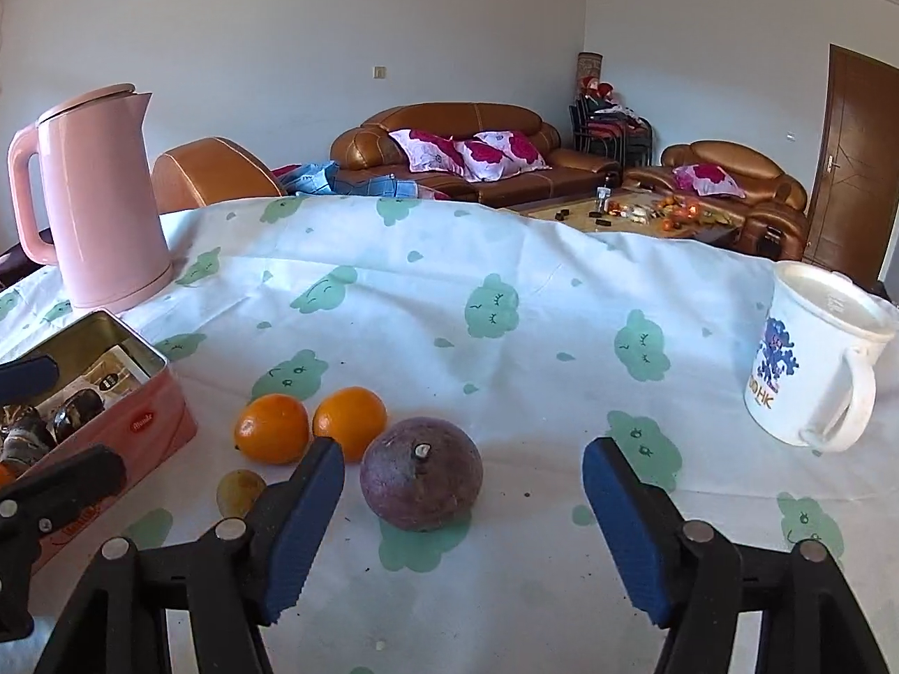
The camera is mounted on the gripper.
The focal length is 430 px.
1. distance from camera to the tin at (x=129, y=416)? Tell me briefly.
Looks like 17.0 cm.
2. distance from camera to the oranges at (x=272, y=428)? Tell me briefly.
Looks like 19.2 cm.
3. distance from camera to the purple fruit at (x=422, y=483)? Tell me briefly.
Looks like 15.4 cm.
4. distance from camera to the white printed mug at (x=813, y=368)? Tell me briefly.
Looks like 18.6 cm.
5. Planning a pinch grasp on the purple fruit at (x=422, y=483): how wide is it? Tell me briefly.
Around 5.1 cm across.
